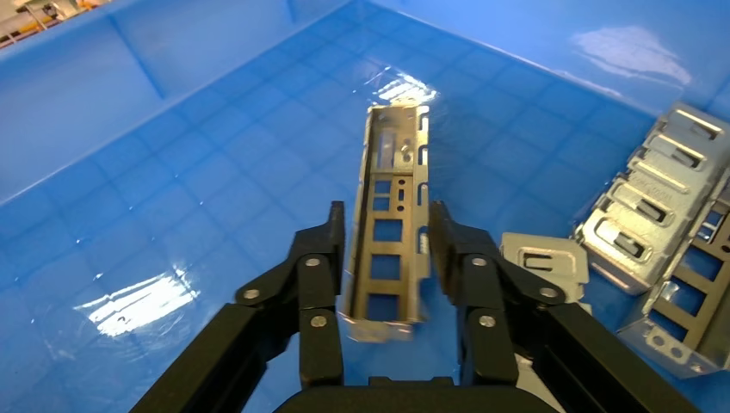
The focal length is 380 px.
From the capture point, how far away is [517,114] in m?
0.23

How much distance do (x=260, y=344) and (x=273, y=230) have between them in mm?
107

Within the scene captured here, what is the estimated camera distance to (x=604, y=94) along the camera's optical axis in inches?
9.05

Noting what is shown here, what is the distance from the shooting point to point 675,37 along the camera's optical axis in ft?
0.64

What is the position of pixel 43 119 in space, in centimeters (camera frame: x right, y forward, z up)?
(-19.4, 22.4, 5.6)

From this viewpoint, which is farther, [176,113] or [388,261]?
[176,113]

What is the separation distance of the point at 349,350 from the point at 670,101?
223 millimetres

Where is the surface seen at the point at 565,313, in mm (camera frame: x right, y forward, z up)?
(53, 98, -27)

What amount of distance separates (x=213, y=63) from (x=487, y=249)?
0.25 m

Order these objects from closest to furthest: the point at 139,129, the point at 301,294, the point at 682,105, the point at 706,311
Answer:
the point at 301,294 → the point at 706,311 → the point at 682,105 → the point at 139,129

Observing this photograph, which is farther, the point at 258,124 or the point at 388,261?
the point at 258,124

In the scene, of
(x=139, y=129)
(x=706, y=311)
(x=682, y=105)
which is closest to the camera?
(x=706, y=311)

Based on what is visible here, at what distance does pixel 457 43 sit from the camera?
27.8 centimetres

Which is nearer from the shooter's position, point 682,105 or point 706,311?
point 706,311

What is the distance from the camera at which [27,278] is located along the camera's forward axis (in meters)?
0.20

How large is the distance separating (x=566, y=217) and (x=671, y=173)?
0.05m

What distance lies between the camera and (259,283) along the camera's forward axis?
0.368 feet

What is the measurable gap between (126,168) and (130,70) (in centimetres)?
6.4

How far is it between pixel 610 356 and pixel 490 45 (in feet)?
0.80

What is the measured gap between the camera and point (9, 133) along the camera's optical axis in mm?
217

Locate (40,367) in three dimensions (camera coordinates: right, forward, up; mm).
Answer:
(-152, 174, -74)

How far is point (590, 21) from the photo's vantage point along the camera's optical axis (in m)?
0.22

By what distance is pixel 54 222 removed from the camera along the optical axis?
22.1cm
